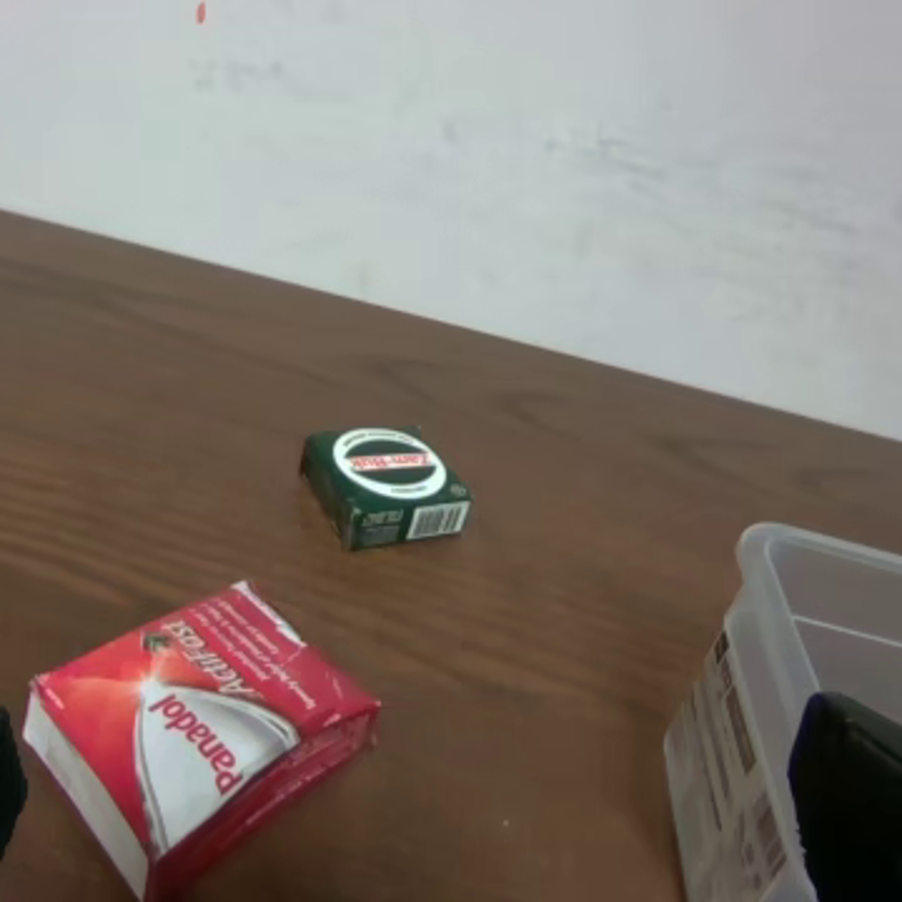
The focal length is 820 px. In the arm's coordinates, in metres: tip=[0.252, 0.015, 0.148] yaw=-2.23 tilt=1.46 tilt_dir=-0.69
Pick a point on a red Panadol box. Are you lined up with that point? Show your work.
Red Panadol box: at (201, 735)
Where the gripper would land if lowered vertically: below the picture
Offset right in the picture ≈ -0.022 m
Offset up in the picture ≈ 0.093 m
Picture right, in the arm's axes = (cos(yaw), sin(yaw)) = (cos(-2.23), sin(-2.23)) = (-0.612, -0.790)
Picture up, in the arm's axes = (-sin(yaw), cos(yaw)) = (0.790, -0.612)
Move = offset right * picture right + offset up * picture up = -0.022 * (-0.612, -0.790) + 0.093 * (0.790, -0.612) = (0.087, -0.040) m
Goal = tip + move = (0.252, 0.015) + (0.087, -0.040) = (0.339, -0.025) m
Length of the move = sqrt(0.087^2 + (-0.040)^2) = 0.096 m
Lined up (within 0.02 m)? 0.096 >= 0.02, so no
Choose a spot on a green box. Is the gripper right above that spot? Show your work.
Green box: at (387, 489)
Where the gripper would land if lowered vertically: below the picture
Offset right in the picture ≈ 0.034 m
Offset up in the picture ≈ 0.245 m
Picture right, in the arm's axes = (cos(yaw), sin(yaw)) = (cos(-2.23), sin(-2.23)) = (-0.612, -0.790)
Picture up, in the arm's axes = (-sin(yaw), cos(yaw)) = (0.790, -0.612)
Move = offset right * picture right + offset up * picture up = 0.034 * (-0.612, -0.790) + 0.245 * (0.790, -0.612) = (0.173, -0.177) m
Goal = tip + move = (0.252, 0.015) + (0.173, -0.177) = (0.425, -0.162) m
Length of the move = sqrt(0.173^2 + (-0.177)^2) = 0.248 m
Lined up (within 0.02 m)? 0.248 >= 0.02, so no
